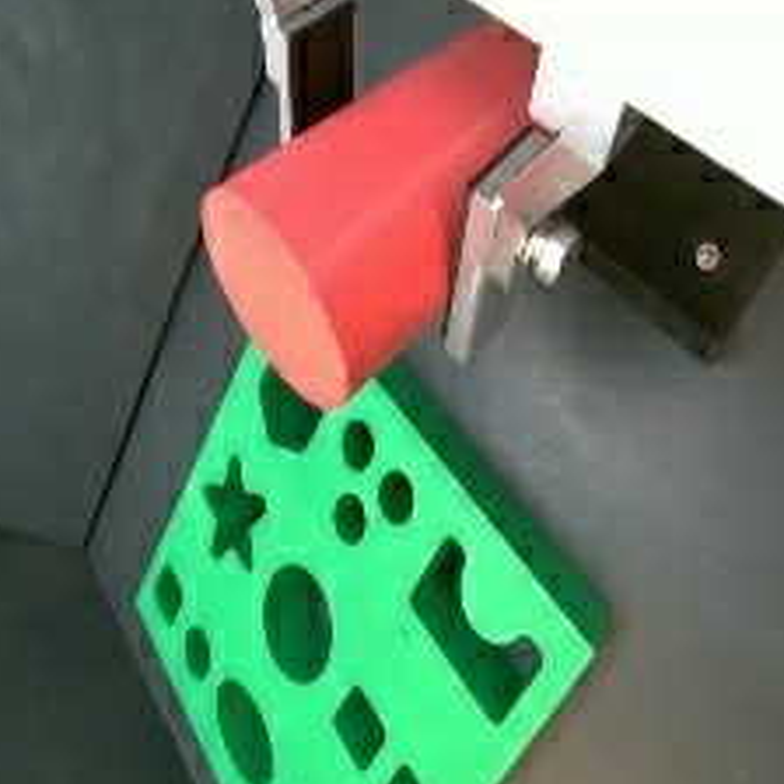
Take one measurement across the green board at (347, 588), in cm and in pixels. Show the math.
Real span ≈ 23.7 cm
Opposite edges: (193, 719), (487, 470)
Span in the image = sqrt((487 - 193)^2 + (719 - 470)^2) = 385 px
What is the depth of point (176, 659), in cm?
38.1
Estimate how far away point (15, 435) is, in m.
0.477
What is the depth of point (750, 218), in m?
0.247
